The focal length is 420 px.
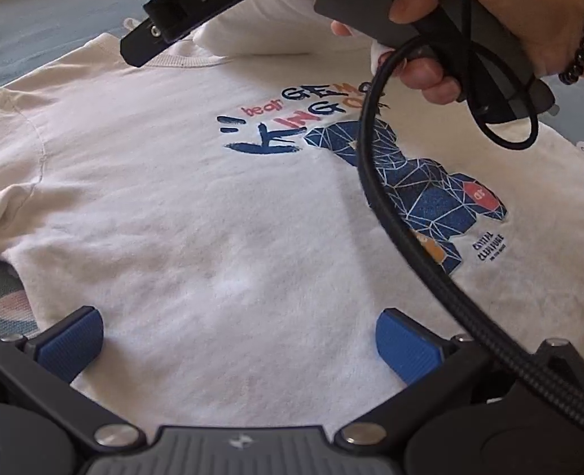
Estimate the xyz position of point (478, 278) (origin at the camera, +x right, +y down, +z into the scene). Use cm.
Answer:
(9.3, 2.1, 19.4)

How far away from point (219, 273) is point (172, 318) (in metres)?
0.03

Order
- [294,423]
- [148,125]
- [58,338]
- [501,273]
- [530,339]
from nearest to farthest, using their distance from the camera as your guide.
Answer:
[58,338], [294,423], [530,339], [501,273], [148,125]

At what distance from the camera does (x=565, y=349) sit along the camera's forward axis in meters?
0.09

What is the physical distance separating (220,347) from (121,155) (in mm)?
129

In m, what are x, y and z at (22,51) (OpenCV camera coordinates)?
(-0.245, -0.171, 0.301)

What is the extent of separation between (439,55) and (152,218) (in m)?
0.16

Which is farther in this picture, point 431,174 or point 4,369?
point 431,174

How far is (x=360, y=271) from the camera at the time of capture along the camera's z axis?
0.18 m

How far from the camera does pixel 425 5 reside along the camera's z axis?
158mm

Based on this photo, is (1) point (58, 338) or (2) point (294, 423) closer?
(1) point (58, 338)

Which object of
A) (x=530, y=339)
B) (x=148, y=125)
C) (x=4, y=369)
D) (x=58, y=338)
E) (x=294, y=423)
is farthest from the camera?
(x=148, y=125)

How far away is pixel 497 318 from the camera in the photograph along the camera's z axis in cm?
17.9

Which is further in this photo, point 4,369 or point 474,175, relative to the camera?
point 474,175

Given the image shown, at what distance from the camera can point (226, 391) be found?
139 mm

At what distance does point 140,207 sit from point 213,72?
0.15 meters

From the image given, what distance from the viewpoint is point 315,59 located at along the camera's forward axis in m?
0.34

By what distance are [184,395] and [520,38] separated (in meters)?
0.21

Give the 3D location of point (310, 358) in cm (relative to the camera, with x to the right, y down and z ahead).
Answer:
(0.8, 4.5, 15.4)

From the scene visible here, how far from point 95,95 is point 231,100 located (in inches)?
3.82

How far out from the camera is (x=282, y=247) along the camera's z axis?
189mm

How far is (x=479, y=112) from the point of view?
0.20 meters

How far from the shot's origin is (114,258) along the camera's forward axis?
16.8cm
